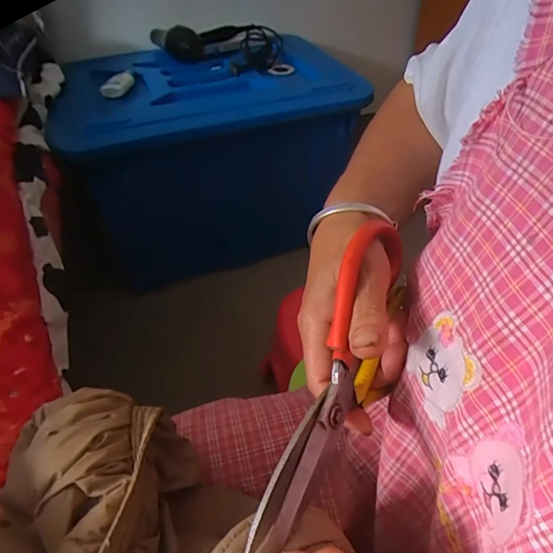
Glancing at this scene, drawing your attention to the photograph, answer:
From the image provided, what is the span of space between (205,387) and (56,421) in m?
0.883

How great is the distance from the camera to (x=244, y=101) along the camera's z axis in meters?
0.996

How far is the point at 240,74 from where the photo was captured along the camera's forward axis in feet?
3.659

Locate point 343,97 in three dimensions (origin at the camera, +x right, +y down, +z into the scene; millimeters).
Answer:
(160, -428, 1040)

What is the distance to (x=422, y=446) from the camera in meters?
0.267

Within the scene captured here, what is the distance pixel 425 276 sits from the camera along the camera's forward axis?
0.261 meters

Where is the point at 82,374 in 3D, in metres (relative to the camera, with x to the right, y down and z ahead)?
(-0.440, 0.223, 0.986)

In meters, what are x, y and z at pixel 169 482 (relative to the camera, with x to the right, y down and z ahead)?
(-0.078, 0.150, 0.315)

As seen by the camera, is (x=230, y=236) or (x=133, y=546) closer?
(x=133, y=546)

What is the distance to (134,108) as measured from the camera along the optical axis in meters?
0.920

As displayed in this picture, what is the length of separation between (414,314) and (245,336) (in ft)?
3.090

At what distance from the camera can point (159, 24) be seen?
118.4 cm

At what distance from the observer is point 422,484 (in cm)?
27.6

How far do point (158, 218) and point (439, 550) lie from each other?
1.003 meters

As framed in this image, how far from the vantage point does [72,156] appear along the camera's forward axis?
850mm

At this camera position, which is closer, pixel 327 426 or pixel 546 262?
pixel 546 262

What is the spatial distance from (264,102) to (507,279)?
0.917 m

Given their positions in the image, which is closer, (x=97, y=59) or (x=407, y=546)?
(x=407, y=546)

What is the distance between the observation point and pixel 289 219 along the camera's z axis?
4.445 feet

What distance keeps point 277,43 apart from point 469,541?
1300 millimetres

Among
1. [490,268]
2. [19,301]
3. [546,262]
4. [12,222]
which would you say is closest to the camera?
[546,262]

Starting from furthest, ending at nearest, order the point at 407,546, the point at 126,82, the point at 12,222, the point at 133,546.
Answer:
1. the point at 126,82
2. the point at 12,222
3. the point at 407,546
4. the point at 133,546

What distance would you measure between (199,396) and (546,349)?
1074mm
